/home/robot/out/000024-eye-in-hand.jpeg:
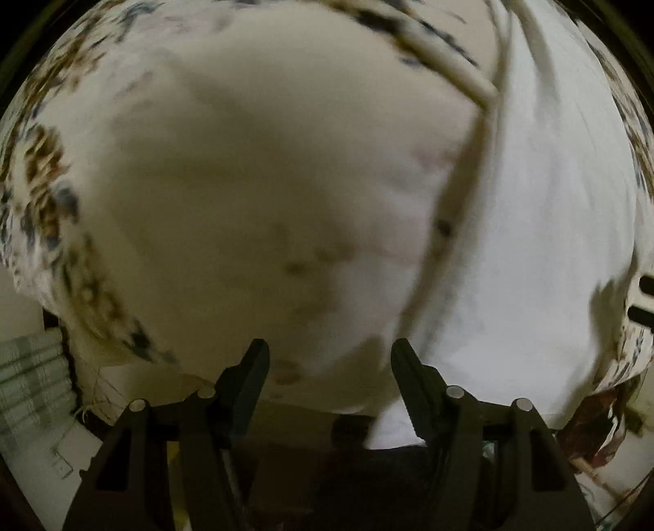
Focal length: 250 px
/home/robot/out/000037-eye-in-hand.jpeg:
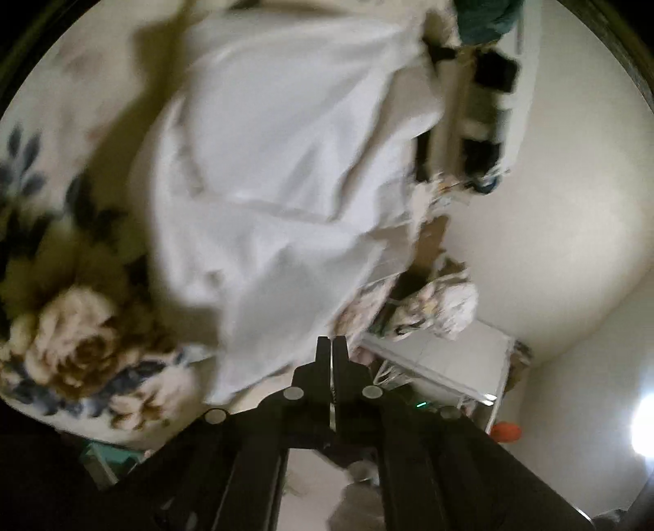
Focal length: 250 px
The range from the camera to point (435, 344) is 2.59 metres.
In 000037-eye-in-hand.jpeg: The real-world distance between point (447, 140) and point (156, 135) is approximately 0.49 metres.
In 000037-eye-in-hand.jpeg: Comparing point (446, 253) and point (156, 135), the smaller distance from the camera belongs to point (156, 135).
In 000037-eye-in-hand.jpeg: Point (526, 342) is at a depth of 2.32 metres.
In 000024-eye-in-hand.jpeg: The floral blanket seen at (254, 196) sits 0.10 metres from the camera.
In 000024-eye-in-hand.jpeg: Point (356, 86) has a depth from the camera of 0.09 metres.
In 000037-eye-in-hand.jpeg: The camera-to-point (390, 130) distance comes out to 0.14 metres.
